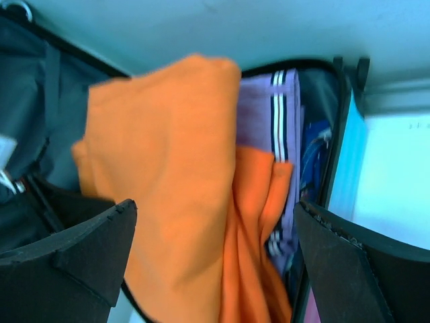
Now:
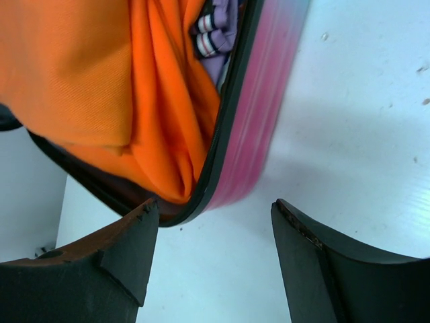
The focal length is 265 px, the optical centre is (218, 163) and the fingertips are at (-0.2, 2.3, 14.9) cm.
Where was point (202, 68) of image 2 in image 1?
[272, 265]
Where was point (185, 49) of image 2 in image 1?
[261, 256]
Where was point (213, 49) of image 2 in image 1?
[280, 252]
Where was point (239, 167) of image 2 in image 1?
out of view
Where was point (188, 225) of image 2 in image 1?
out of view
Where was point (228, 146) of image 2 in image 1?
out of view
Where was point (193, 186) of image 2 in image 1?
out of view
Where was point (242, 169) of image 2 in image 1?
out of view
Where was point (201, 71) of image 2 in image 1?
[271, 268]
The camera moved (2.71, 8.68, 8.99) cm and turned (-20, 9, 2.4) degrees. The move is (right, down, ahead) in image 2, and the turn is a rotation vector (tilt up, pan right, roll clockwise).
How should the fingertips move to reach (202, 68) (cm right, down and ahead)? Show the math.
In image 1: (272, 265)
Lens distortion: small
Without the rotation = (272, 265) rotated by (20, -9, -2.4) degrees = (229, 166)
Parallax in y = 166 - 68 = 98 px
Pixels from centre = 166 - 163 = 3 px
Depth = (focal length * move down - pixels from centre * move ahead) / parallax = (265 * 8.68 - 3 * 8.99) / 98 = (2300.2 - 26.97) / 98 = 2273.23 / 98 = 23.2 cm
Right of the camera = (x - centre x) * depth / focal length = (202 - 218) * 23.2 / 265 = -1.4 cm
Down from the camera = (y - centre y) * depth / focal length = (68 - 163) * 23.2 / 265 = -8.3 cm
Offset = (right, down, depth) - fingertips = (-1.4, -8.3, 23.2) - (-0.2, 2.3, 14.9) = (-1.2, -10.6, 8.3) cm
Would the fingertips close on that exact spot? no
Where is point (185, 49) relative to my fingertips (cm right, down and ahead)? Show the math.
In image 1: (261, 256)
Lens distortion: small
Without the rotation = (261, 256) rotated by (20, -9, -2.4) degrees = (219, 158)
Parallax in y = 158 - 49 = 109 px
Pixels from centre = 158 - 163 = -5 px
Depth = (focal length * move down - pixels from centre * move ahead) / parallax = (265 * 8.68 - (-5) * 8.99) / 109 = (2300.2 - (-44.95)) / 109 = 2345.15 / 109 = 21.5 cm
Right of the camera = (x - centre x) * depth / focal length = (185 - 218) * 21.5 / 265 = -2.7 cm
Down from the camera = (y - centre y) * depth / focal length = (49 - 163) * 21.5 / 265 = -9.2 cm
Offset = (right, down, depth) - fingertips = (-2.7, -9.2, 21.5) - (-0.2, 2.3, 14.9) = (-2.5, -11.5, 6.6) cm
Would the fingertips close on that exact spot? no
